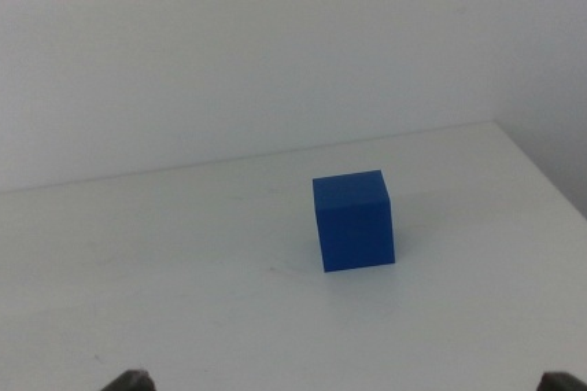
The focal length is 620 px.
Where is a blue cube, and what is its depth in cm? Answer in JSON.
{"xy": [351, 199], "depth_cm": 41.6}
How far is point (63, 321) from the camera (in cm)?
42.5
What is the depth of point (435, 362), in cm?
34.6
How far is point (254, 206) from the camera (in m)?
0.542
